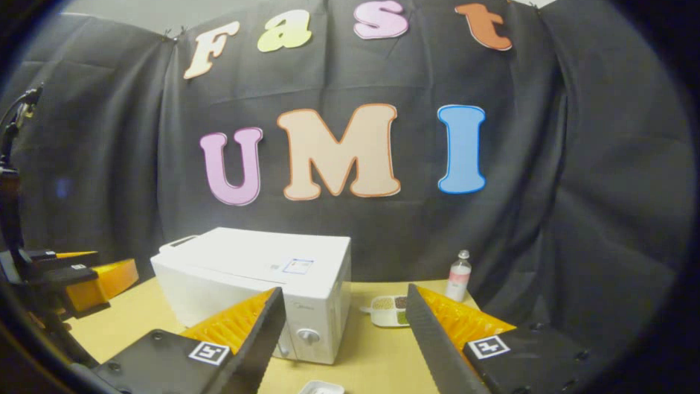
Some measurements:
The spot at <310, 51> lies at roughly 25.1 in from the camera.
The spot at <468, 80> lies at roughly 23.3 in from the camera.
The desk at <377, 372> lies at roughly 14.1 in from the camera.
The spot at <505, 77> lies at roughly 22.3 in from the camera.
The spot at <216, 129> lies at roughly 28.2 in from the camera.
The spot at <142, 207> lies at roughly 26.9 in from the camera.
